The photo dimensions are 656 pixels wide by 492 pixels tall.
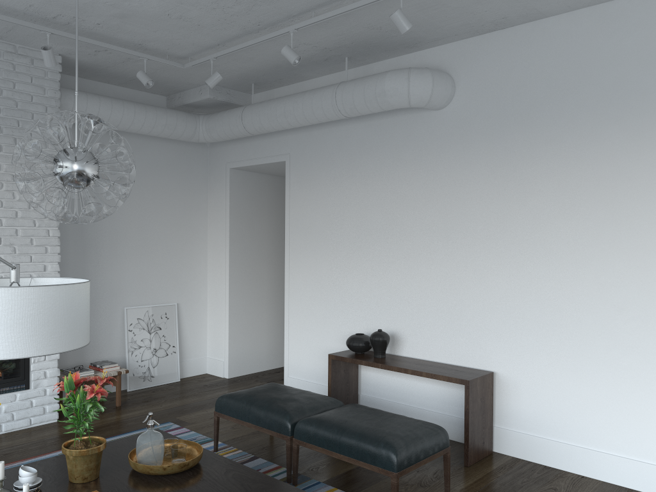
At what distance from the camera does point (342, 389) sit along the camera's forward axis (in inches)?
199

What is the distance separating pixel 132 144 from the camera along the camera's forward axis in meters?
6.11

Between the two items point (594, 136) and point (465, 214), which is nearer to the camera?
point (594, 136)

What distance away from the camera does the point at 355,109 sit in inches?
190

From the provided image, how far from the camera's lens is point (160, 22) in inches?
167

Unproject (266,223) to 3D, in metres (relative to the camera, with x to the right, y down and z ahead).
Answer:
(-0.76, -0.28, 7.02)

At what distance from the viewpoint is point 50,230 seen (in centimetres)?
493

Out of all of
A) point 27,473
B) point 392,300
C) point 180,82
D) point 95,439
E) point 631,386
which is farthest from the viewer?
point 180,82

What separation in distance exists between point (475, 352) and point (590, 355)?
0.87 metres

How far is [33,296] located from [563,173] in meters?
3.53

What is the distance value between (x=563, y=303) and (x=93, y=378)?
308 centimetres

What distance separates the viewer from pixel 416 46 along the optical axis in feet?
15.5

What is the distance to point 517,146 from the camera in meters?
4.24

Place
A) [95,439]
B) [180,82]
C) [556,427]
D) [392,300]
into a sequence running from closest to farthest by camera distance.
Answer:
[95,439], [556,427], [392,300], [180,82]

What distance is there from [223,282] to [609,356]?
4.22m

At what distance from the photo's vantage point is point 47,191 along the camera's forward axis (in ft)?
8.40

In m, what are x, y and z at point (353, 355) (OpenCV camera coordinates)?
(0.22, 0.95, 4.89)

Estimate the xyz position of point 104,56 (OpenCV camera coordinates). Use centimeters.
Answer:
(-198, -168, 502)

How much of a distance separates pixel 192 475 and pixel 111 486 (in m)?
0.38

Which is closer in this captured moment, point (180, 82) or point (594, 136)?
point (594, 136)

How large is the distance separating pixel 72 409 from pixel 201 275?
4.07 meters

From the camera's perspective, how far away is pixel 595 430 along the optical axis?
387 centimetres

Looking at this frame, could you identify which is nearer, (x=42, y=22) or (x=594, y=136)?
(x=594, y=136)
